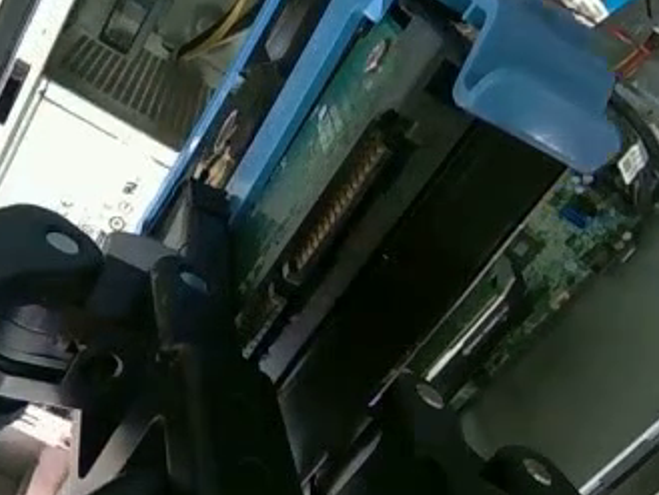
| the spot at pixel <475, 159> range from camera | 115mm |
| nearest to cam (the disk at <353, 163>|the spot at pixel <545, 413>) | The disk at <353, 163> |
| the spot at pixel <17, 119> camera range | 296mm |
| estimated 3D distance, the disk at <353, 163> to the spot at pixel <475, 159> | 17mm |
